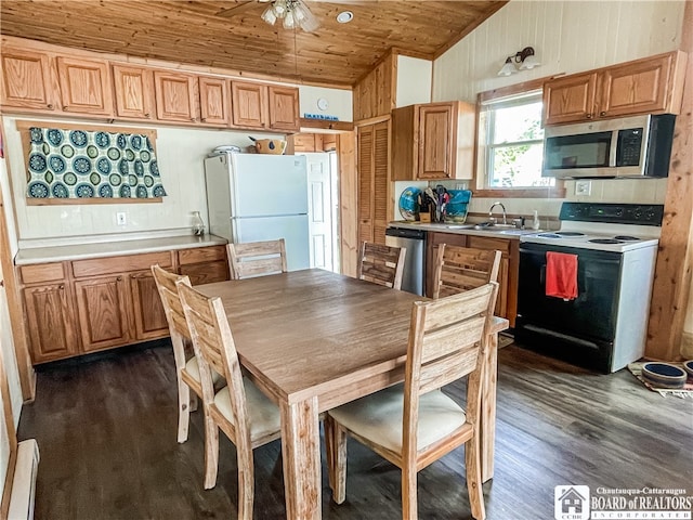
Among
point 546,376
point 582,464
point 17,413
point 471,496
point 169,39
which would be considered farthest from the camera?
point 169,39

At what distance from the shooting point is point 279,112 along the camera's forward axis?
4070mm

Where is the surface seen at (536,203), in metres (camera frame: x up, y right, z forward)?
(0.52, 1.73, 3.68)

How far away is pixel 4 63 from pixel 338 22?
2596mm

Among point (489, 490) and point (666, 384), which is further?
point (666, 384)

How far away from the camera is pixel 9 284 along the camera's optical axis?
2.40 m

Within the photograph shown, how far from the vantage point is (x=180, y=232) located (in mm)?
3912

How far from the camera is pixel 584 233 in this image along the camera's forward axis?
3.27 m

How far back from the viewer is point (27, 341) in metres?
2.82

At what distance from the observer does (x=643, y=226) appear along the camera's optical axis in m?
2.96

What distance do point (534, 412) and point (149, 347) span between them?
116 inches

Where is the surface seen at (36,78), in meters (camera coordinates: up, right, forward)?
(1.31, -2.25, 2.93)

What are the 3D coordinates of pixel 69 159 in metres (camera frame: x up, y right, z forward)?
(0.81, -2.25, 3.29)

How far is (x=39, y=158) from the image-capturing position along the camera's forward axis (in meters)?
3.16

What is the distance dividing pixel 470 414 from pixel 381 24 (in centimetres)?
365

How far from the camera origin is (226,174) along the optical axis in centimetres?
348

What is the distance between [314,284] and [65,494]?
4.80 feet

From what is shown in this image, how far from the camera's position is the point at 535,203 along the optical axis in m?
3.69

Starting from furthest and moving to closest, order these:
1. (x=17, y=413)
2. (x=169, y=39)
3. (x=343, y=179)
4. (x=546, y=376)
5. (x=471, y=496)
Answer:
(x=343, y=179) > (x=169, y=39) > (x=546, y=376) > (x=17, y=413) > (x=471, y=496)

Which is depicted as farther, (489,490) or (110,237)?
(110,237)

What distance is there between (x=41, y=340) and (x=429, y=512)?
2.82m

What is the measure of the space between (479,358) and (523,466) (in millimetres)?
810

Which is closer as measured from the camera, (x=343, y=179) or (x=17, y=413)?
(x=17, y=413)
